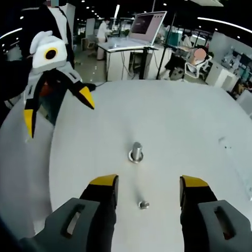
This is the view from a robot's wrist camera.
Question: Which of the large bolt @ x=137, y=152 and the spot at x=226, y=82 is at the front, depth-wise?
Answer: The large bolt @ x=137, y=152 is closest.

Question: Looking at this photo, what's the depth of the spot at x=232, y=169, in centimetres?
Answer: Around 22.8 cm.

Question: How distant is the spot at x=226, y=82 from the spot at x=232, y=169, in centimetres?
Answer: Looks like 335.6 cm.

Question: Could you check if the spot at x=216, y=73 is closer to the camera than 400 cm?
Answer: Yep

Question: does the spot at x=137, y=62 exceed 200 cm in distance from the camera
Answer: Yep

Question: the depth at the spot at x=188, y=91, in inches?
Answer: The spot at x=188, y=91 sits about 20.9 in away.

